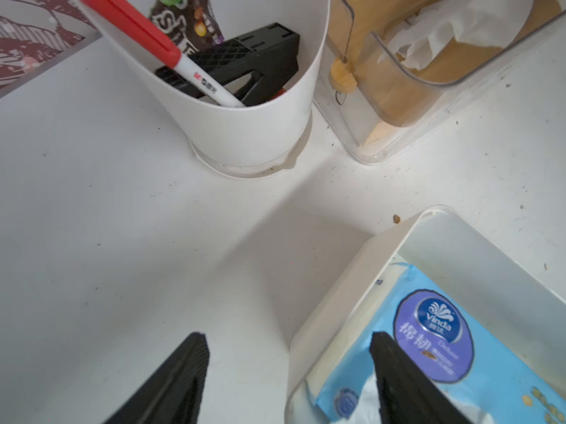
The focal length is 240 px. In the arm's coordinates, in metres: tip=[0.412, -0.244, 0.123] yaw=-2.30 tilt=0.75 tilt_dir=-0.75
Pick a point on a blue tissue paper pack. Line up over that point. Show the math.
Blue tissue paper pack: at (479, 374)
Spot straight below the gripper: (288, 310)
Gap right in the picture ~ 0.105 m
Gap up in the picture ~ -0.024 m
Picture right, in the arm's axes = (cos(yaw), sin(yaw)) = (cos(-2.30), sin(-2.30)) = (-0.666, -0.746)
Picture up, in the arm's axes = (-sin(yaw), cos(yaw)) = (0.746, -0.666)
Move = gap right * picture right + gap up * picture up = 0.105 * (-0.666, -0.746) + (-0.024) * (0.746, -0.666) = (-0.088, -0.062) m
Goal = tip + move = (0.412, -0.244) + (-0.088, -0.062) = (0.324, -0.306) m
Length of the move = sqrt((-0.088)**2 + (-0.062)**2) = 0.108 m
Lined up before moving (within 0.02 m)? 0.108 >= 0.02, so no
